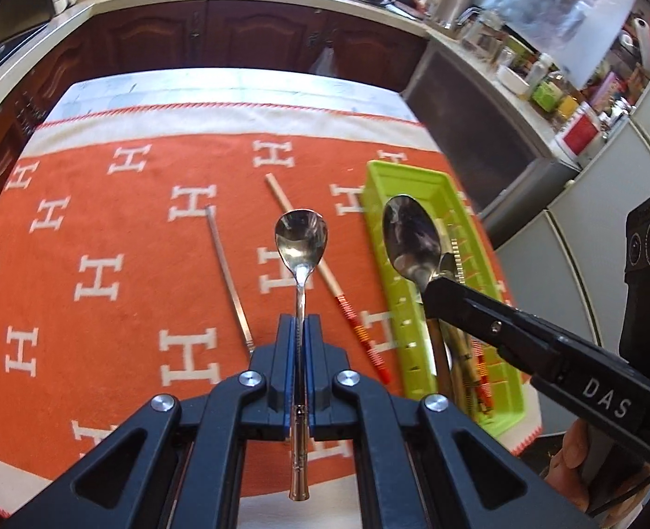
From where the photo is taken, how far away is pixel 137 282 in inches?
8.11

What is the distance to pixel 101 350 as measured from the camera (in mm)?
171

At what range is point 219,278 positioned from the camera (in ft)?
0.765

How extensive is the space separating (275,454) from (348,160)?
0.333 meters

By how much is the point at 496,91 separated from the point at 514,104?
6.4 cm

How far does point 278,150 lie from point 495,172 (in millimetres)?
626

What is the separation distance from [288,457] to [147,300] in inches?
6.67

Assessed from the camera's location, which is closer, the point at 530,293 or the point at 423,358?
the point at 423,358

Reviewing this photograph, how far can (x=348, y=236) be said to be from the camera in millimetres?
293

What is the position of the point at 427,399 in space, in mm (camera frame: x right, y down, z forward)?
(29, 37, 69)

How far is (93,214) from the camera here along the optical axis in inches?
8.46

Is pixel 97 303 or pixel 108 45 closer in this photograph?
pixel 97 303

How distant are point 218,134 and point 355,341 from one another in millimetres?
283

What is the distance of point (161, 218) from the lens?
0.784ft

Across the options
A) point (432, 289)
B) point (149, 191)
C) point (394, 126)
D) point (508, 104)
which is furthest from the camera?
point (508, 104)

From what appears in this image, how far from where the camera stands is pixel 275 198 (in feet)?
0.943

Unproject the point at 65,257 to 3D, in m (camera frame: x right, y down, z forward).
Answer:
(-0.244, -0.001, 0.187)

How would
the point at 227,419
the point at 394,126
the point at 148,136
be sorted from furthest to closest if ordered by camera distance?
1. the point at 394,126
2. the point at 148,136
3. the point at 227,419

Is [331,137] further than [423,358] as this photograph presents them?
Yes

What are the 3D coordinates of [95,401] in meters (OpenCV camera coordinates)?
(-0.175, 0.113, 0.151)

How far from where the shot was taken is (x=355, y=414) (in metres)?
0.072

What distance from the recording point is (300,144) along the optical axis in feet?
1.110

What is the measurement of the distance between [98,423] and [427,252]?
259 millimetres
